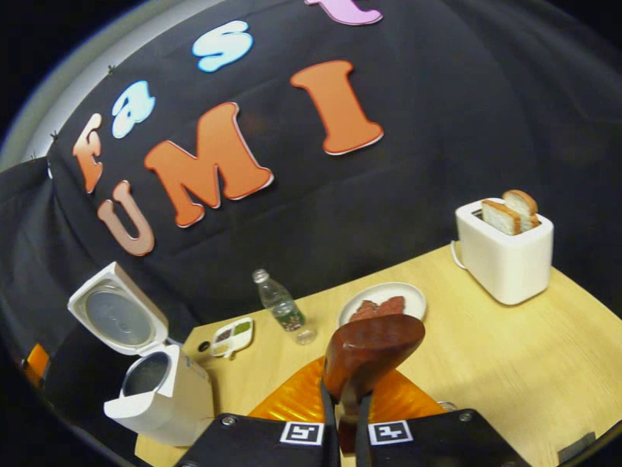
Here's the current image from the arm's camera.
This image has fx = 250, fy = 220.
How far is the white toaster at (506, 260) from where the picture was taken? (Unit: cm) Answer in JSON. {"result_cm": 29.5}
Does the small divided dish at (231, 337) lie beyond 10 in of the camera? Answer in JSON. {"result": true}
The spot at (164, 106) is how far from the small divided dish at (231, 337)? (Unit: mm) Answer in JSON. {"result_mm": 829}
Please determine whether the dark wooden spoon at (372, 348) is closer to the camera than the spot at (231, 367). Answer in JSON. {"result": true}
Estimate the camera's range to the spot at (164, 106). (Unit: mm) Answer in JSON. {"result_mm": 562}
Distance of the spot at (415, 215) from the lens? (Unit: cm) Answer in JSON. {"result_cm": 63.6}
